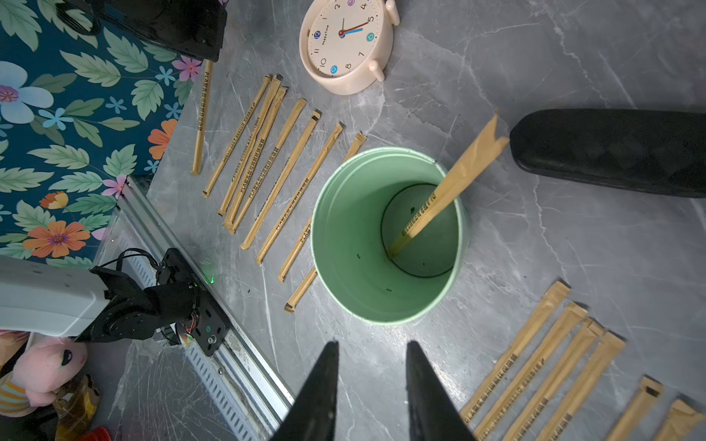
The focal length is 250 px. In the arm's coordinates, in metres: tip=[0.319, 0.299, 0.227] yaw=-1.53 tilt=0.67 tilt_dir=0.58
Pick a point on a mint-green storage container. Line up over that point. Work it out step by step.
Mint-green storage container: at (344, 248)
Going straight down, the gripper lands at: (403, 313)
Gap right in the picture: about -0.061 m
Gap up in the picture: about 0.035 m
Picture right, in the arm's axes = (cos(yaw), sin(yaw)) = (cos(-1.53), sin(-1.53)) = (0.041, -0.999)
Picture up, in the arm's axes = (-sin(yaw), cos(yaw)) = (0.999, 0.041)
Move = gap right * picture right + gap up * picture up = -0.061 * (0.041, -0.999) + 0.035 * (0.999, 0.041) = (0.032, 0.062) m
New position = tip + move = (0.319, 0.299) + (0.032, 0.062) = (0.351, 0.361) m
Distance to move = sqrt(0.032^2 + 0.062^2) = 0.070 m
Lined up before the move (within 0.02 m)? 0.070 >= 0.02, so no
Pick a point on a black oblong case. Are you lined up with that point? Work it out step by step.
Black oblong case: at (611, 153)
Going straight down, the gripper lands at: (403, 313)
Gap right in the picture: about 0.151 m
Gap up in the picture: about 0.111 m
Picture right, in the arm's axes = (cos(yaw), sin(yaw)) = (cos(-1.53), sin(-1.53)) = (0.041, -0.999)
Picture up, in the arm's axes = (-sin(yaw), cos(yaw)) = (0.999, 0.041)
Move = gap right * picture right + gap up * picture up = 0.151 * (0.041, -0.999) + 0.111 * (0.999, 0.041) = (0.117, -0.146) m
New position = tip + move = (0.319, 0.299) + (0.117, -0.146) = (0.436, 0.153) m
Distance to move = sqrt(0.117^2 + (-0.146)^2) = 0.187 m
Lined up (within 0.02 m)? 0.187 >= 0.02, so no
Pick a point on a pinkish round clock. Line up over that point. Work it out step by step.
Pinkish round clock: at (344, 41)
Going straight down, the gripper lands at: (403, 313)
Gap right in the picture: about -0.103 m
Gap up in the picture: about 0.280 m
Picture right, in the arm's axes = (cos(yaw), sin(yaw)) = (cos(-1.53), sin(-1.53)) = (0.041, -0.999)
Picture up, in the arm's axes = (-sin(yaw), cos(yaw)) = (0.999, 0.041)
Move = gap right * picture right + gap up * picture up = -0.103 * (0.041, -0.999) + 0.280 * (0.999, 0.041) = (0.275, 0.114) m
New position = tip + move = (0.319, 0.299) + (0.275, 0.114) = (0.594, 0.413) m
Distance to move = sqrt(0.275^2 + 0.114^2) = 0.298 m
Lined up before the move (within 0.02 m)? 0.298 >= 0.02, so no
